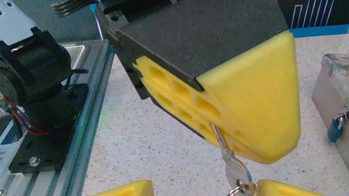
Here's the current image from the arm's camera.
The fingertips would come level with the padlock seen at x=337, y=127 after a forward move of 23 cm.
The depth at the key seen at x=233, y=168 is 9 cm.
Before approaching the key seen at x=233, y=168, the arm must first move 1 cm to the right and 1 cm up.
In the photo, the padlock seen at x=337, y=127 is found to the right of the gripper.
